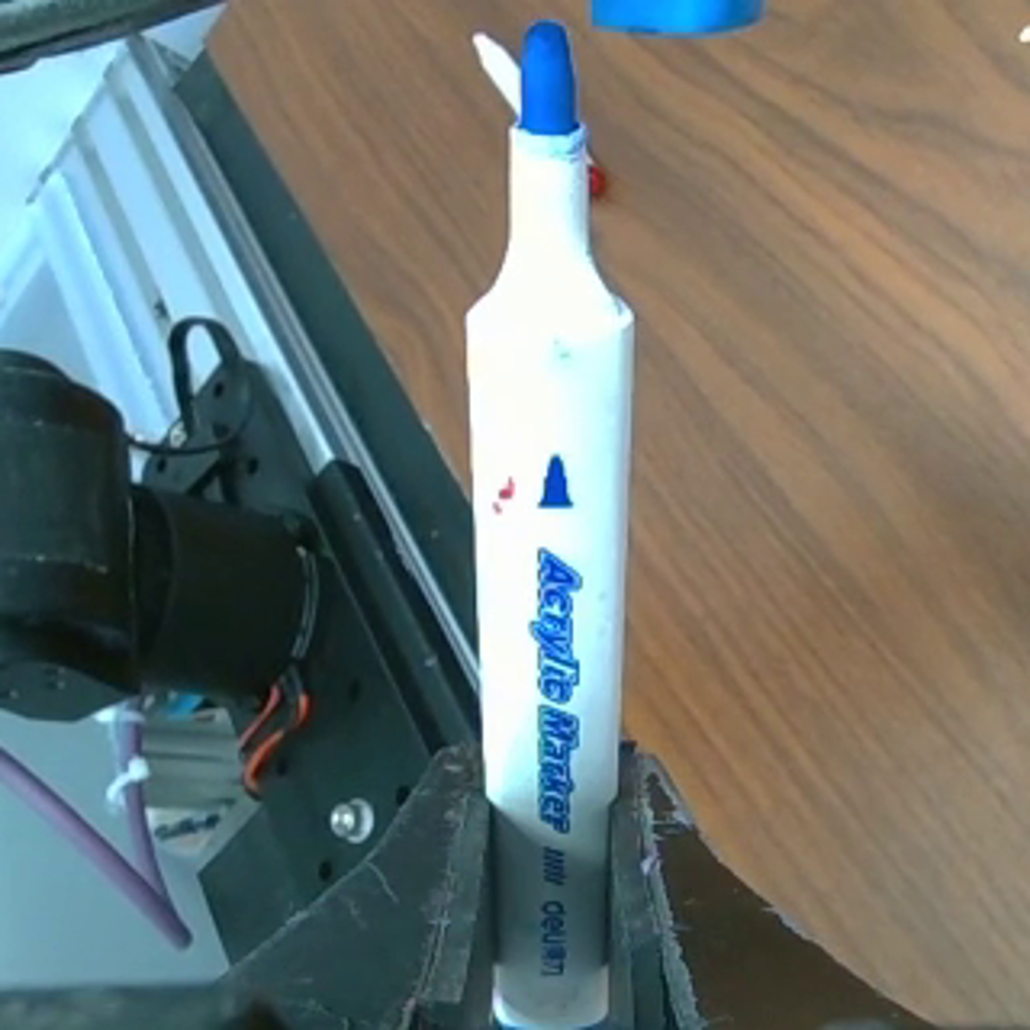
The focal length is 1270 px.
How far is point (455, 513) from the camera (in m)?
0.40
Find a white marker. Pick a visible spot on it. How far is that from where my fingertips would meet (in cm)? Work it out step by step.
Where the fingertips would meet: pixel (553, 777), depth ~ 14.9 cm
White marker: pixel (552, 333), depth ~ 9.3 cm
Forward = object depth - fingertip depth = 9.3 - 14.9 = -5.6 cm
Right of the fingertips ~ 0.0 cm
Down from the fingertips ~ -3.9 cm
Total distance = sqrt(forward**2 + right**2 + down**2) = sqrt((-5.6)**2 + 0.0**2 + (-3.9)**2) = 6.8 cm
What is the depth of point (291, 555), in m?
0.40
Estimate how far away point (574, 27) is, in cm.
39.3
